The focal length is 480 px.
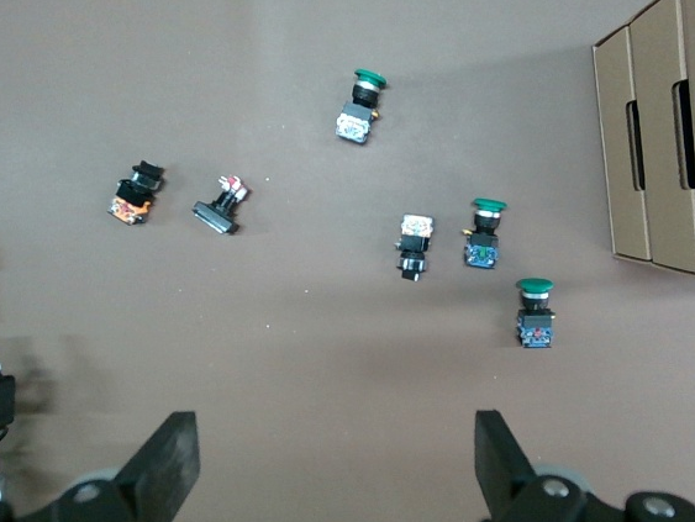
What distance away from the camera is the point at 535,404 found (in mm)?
582

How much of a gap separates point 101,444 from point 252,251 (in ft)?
1.123

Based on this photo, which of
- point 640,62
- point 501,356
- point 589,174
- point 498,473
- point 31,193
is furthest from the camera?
point 31,193

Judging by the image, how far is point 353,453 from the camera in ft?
2.023

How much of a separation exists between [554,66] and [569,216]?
0.174 metres

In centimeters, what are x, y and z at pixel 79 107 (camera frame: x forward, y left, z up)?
(60.2, 33.4, 19.1)

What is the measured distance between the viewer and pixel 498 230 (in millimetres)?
561

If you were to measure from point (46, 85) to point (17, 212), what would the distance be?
16.6cm

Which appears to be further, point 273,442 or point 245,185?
point 273,442

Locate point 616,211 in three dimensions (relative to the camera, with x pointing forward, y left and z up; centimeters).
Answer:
(52.8, -30.6, 5.6)

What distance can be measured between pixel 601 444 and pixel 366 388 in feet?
0.985

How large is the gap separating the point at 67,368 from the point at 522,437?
600 mm

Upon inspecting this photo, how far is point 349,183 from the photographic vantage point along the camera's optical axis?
0.574 metres

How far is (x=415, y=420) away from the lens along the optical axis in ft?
1.974

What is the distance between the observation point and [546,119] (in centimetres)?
53.9

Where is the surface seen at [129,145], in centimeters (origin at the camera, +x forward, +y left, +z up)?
(60.0, 27.1, 14.5)

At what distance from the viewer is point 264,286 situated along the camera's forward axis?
60.3 cm

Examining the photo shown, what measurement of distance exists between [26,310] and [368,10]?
581 mm

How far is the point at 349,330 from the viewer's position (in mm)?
597

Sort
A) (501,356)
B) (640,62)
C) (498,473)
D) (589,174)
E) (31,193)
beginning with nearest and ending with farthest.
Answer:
1. (498,473)
2. (640,62)
3. (589,174)
4. (501,356)
5. (31,193)

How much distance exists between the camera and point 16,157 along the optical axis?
0.619 metres

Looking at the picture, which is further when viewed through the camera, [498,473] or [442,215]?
[442,215]

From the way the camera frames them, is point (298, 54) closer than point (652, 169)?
No
